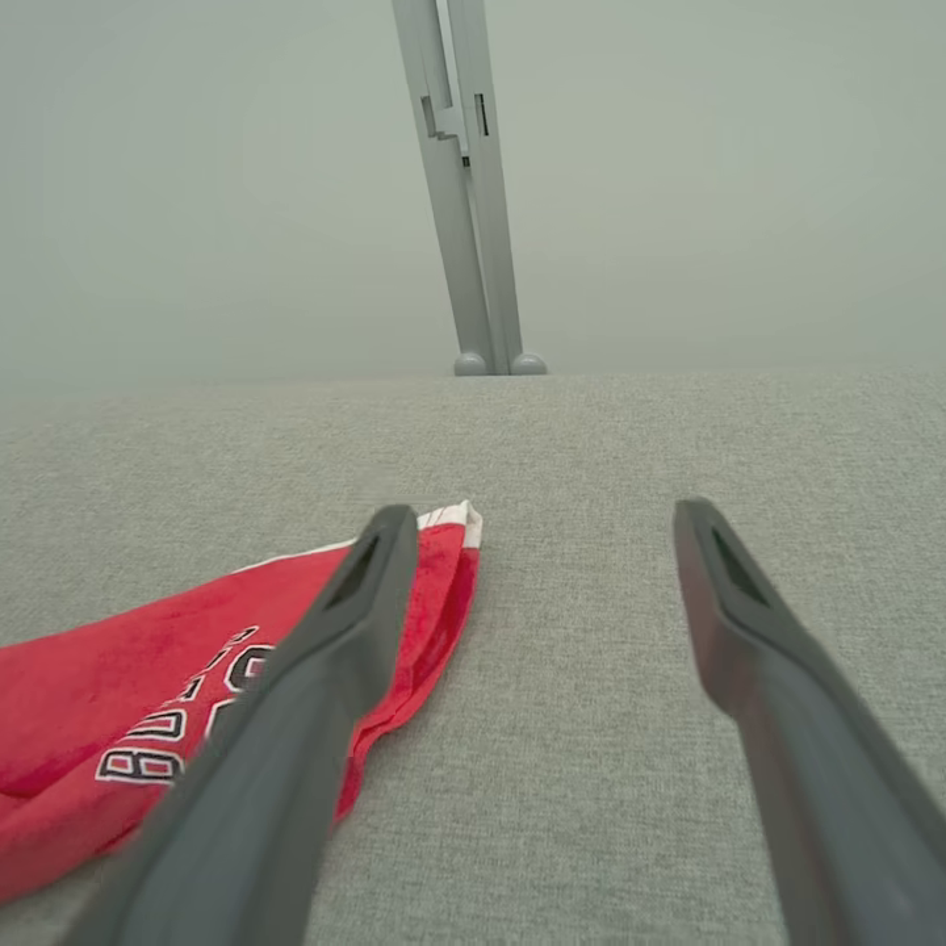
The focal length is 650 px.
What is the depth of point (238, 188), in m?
0.674
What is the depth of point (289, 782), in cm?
6.5
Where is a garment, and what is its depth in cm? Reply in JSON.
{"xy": [8, 736], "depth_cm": 20.0}
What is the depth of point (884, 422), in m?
0.341
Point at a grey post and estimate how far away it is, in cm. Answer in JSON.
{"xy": [482, 199], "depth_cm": 63.9}
